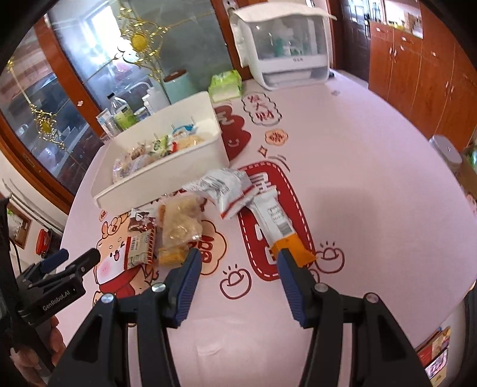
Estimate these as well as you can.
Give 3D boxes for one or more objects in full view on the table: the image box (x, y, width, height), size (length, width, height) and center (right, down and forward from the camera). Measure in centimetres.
1. white orange snack package: [182, 168, 77, 51], [9.1, 7.5, 6.3], [-2.3, -0.4, 28.1] cm
2. red beige snack packet: [124, 228, 32, 42], [8.5, 6.2, 2.3], [-17.8, 9.9, 27.9] cm

